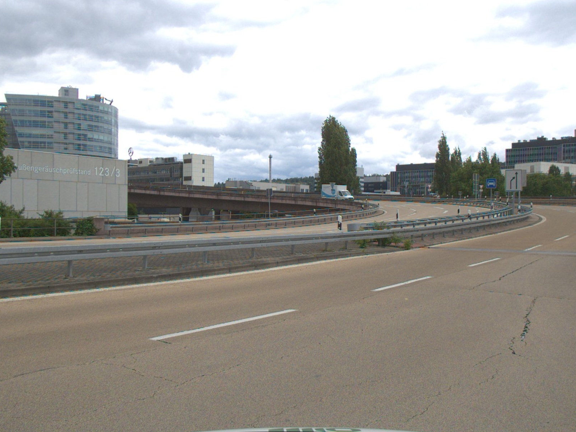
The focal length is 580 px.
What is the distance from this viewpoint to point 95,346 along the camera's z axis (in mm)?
6535

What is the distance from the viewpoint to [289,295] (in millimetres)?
10963

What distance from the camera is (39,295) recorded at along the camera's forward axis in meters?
10.1

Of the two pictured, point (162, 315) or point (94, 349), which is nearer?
point (94, 349)

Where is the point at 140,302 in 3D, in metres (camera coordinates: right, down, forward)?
(-2.46, 1.39, 9.72)

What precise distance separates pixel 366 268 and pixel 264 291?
16.7ft

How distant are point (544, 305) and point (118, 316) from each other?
7.16 metres

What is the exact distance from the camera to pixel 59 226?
34.5 m

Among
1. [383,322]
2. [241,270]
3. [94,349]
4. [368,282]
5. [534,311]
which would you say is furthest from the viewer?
[241,270]

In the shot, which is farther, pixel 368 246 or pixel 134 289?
pixel 368 246

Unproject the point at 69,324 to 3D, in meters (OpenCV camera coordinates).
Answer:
(-2.91, 1.37, 7.74)

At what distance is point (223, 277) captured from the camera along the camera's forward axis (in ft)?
44.0

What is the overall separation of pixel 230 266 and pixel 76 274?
158 inches

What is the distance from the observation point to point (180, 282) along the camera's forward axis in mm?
12418

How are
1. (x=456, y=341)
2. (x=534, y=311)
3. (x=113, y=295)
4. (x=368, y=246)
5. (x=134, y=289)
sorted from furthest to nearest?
(x=368, y=246)
(x=134, y=289)
(x=113, y=295)
(x=534, y=311)
(x=456, y=341)

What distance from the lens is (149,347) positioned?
20.9 ft

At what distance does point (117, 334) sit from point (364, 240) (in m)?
16.1

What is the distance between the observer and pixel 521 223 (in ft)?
134

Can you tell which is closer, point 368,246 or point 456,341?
point 456,341

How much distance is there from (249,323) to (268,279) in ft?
16.8

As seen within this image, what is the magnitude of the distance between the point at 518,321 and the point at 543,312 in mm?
1164

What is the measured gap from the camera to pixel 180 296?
34.7ft

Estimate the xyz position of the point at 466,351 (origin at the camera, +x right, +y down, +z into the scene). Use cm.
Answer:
(207, 149, 674)
